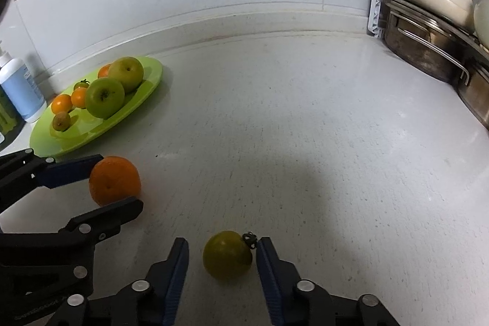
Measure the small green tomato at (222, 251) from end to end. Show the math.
True size ≈ 2.8 cm
Edge pixels: (212, 235), (239, 277)
Apparent size = √((239 - 212)² + (277 - 235)²) = 50 px
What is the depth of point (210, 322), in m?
0.115
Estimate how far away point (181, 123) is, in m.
0.219
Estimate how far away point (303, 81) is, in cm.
24.4
